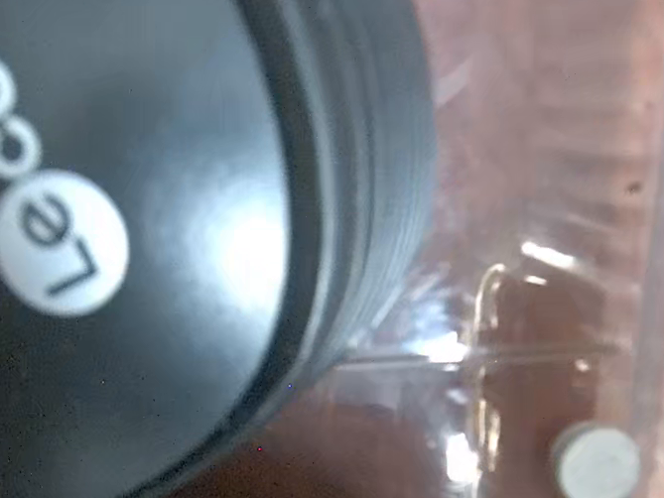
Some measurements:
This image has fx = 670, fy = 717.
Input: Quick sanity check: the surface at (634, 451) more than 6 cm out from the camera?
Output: yes
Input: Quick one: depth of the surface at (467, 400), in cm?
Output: 9.7 cm
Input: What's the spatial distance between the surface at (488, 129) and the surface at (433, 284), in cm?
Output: 2.0 cm
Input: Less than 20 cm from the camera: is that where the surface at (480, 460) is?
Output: yes
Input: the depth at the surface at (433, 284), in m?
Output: 0.096 m
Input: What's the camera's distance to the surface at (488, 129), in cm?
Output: 9.4 cm
